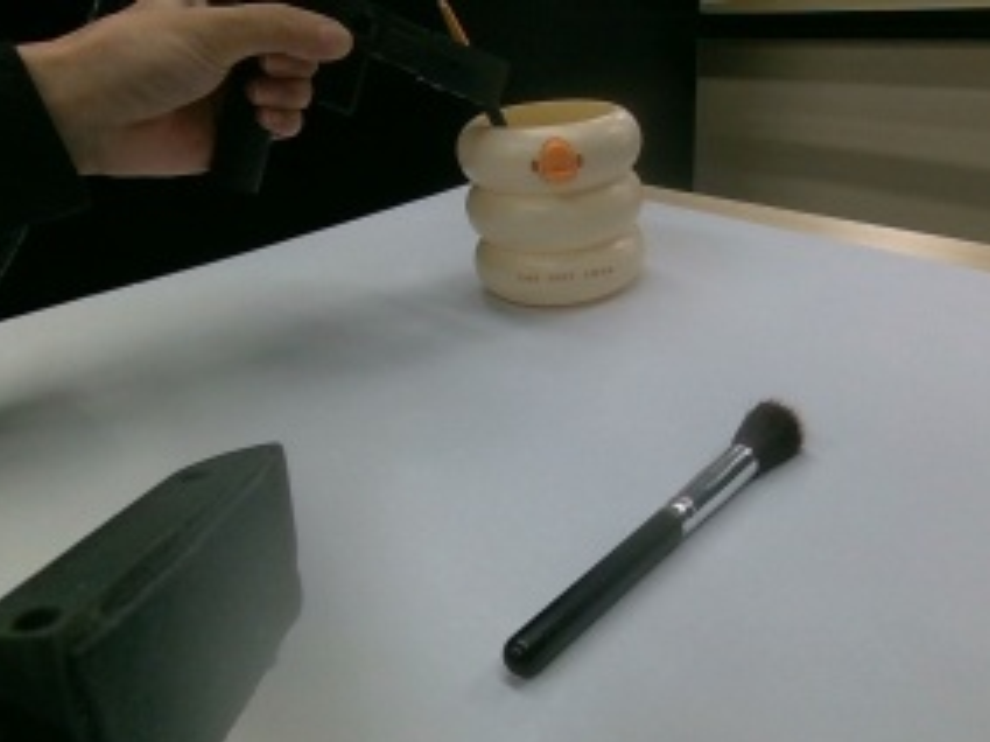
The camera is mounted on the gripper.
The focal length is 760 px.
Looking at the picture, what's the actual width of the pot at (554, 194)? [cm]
9.7 centimetres
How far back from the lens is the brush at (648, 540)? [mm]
243 millimetres
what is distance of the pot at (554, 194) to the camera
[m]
0.397 metres
